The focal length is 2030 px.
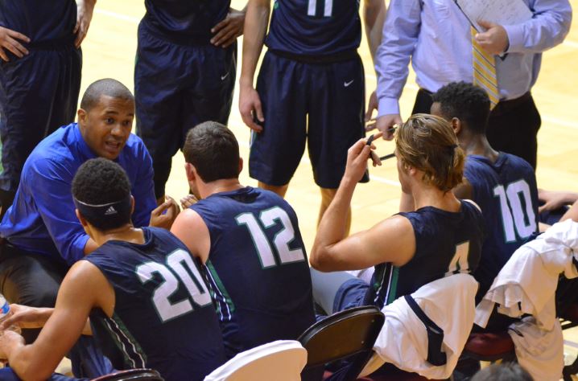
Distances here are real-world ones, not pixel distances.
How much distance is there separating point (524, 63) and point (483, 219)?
2840mm

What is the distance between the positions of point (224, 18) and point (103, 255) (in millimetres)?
4790

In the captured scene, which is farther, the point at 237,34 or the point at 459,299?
the point at 237,34

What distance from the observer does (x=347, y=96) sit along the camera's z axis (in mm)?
10852

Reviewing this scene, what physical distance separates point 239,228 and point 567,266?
1471mm

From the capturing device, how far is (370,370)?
7445 mm

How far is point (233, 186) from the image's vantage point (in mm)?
7785

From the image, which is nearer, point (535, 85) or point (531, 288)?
point (531, 288)

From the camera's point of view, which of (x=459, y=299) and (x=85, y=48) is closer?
(x=459, y=299)

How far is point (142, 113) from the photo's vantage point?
37.2 feet

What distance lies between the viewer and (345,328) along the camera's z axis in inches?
270

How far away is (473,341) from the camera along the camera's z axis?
8187 millimetres

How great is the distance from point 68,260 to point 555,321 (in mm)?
2061

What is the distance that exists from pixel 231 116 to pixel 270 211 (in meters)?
9.44

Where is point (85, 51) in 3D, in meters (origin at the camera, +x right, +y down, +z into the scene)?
(-1.96, -1.34, 19.58)

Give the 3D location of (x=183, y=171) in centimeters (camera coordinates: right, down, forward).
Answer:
(-75, -13, 1445)

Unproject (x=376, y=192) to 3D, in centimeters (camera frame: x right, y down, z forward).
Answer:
(61, 1, 1427)

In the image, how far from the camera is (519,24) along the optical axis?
10297 millimetres

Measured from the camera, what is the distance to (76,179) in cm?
711

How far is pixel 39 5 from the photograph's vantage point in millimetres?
10859

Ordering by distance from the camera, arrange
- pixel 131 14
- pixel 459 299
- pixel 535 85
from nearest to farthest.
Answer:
pixel 459 299 → pixel 535 85 → pixel 131 14

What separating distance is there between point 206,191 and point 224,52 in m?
3.54

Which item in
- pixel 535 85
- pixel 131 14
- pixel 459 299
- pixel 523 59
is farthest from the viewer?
pixel 131 14
